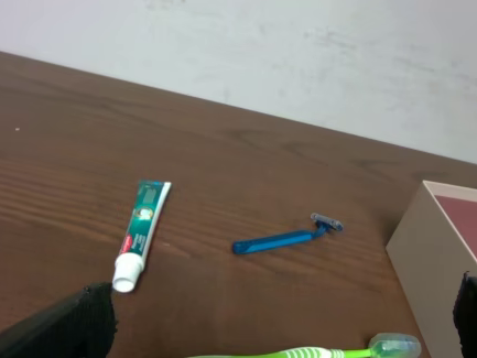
> Gust hitting the toothpaste on its centre-facing side: would it move left or right in the photo?
left
> In standard image coordinates, is the x value of the toothpaste less than half the image width?
yes
